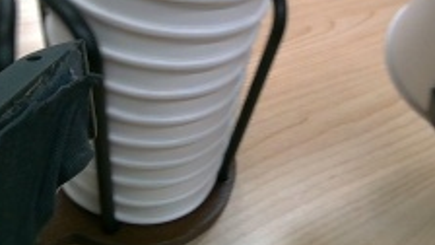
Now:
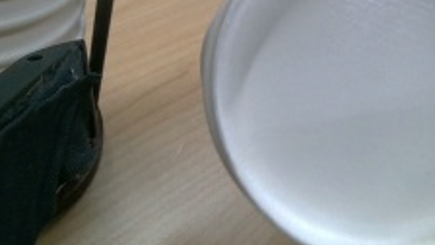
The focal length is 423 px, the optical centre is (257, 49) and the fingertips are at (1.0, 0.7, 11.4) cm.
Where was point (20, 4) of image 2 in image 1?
[217, 49]
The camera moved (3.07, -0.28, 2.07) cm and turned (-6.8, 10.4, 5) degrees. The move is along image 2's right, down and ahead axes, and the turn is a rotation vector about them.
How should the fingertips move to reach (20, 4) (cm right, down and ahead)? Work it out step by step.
Match in image 1: (217, 49)
Lens distortion: small
Corrected for the turn = (217, 49) rotated by (6.8, -10.4, -5) degrees = (135, 5)
Parallax in x = 135 - 20 = 115 px
Pixels from centre = 135 - 257 = -122 px
Depth = (focal length * move right - pixels from centre * move ahead) / parallax = (423 * 3.07 - (-122) * 2.07) / 115 = (1298.61 - (-252.54)) / 115 = 1551.15 / 115 = 13.5 cm
Right of the camera = (x - centre x) * depth / focal length = (20 - 257) * 13.5 / 423 = -7.6 cm
Down from the camera = (y - centre y) * depth / focal length = (4 - 49) * 13.5 / 423 = -1.4 cm
Offset = (right, down, depth) - fingertips = (-7.6, -1.4, 13.5) - (1.0, 0.7, 11.4) = (-8.6, -2.1, 2.1) cm
Between the fingers? no
